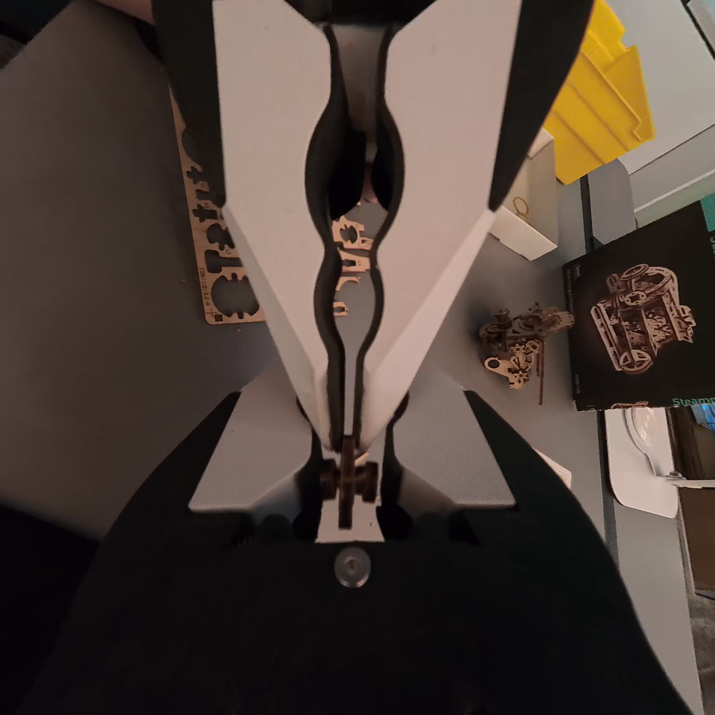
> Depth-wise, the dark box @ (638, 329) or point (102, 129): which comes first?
point (102, 129)
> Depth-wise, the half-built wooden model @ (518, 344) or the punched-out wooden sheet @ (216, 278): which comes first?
the punched-out wooden sheet
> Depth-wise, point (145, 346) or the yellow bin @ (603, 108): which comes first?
point (145, 346)
